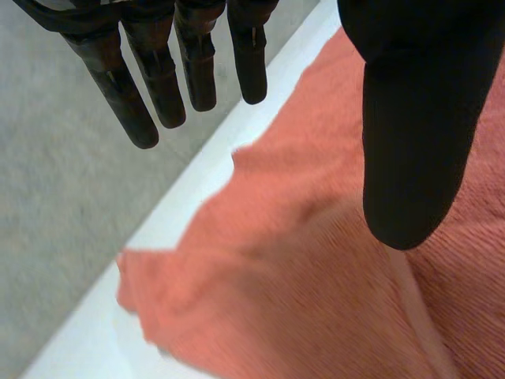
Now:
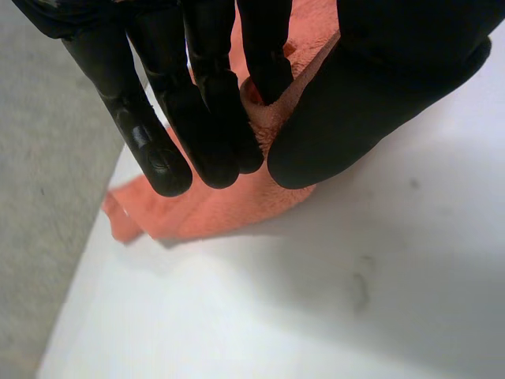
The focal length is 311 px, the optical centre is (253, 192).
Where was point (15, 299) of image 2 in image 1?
[18, 308]
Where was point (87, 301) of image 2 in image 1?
[74, 345]
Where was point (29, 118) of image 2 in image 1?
[97, 139]
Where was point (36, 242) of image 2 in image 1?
[59, 257]
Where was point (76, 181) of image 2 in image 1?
[116, 208]
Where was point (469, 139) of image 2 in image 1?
out of view
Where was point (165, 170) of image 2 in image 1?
moved
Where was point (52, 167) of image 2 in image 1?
[100, 190]
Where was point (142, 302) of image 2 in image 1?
out of view
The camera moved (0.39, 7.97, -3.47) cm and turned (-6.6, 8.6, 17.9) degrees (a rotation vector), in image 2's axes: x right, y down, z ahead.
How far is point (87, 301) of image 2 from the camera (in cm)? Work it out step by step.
In image 1: (74, 345)
Lens distortion: small
Corrected for the turn = (74, 345) rotated by (6.6, -8.6, -17.9) degrees = (74, 369)
Shift in y = 369 - 301 = 68 px
Pixels from centre = 369 - 192 = 177 px
Depth = (focal length * move down - pixels from centre * move ahead) / shift = (311 * 7.97 - 177 * (-3.47)) / 68 = (2478.67 - (-614.19)) / 68 = 3092.86 / 68 = 45.5 cm
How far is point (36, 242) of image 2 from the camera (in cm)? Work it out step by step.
In image 1: (59, 257)
Lens distortion: small
Corrected for the turn = (59, 257) rotated by (6.6, -8.6, -17.9) degrees = (23, 294)
Shift in y = 294 - 242 = 52 px
Pixels from centre = 294 - 192 = 102 px
Depth = (focal length * move down - pixels from centre * move ahead) / shift = (311 * 7.97 - 102 * (-3.47)) / 52 = (2478.67 - (-353.94)) / 52 = 2832.61 / 52 = 54.5 cm
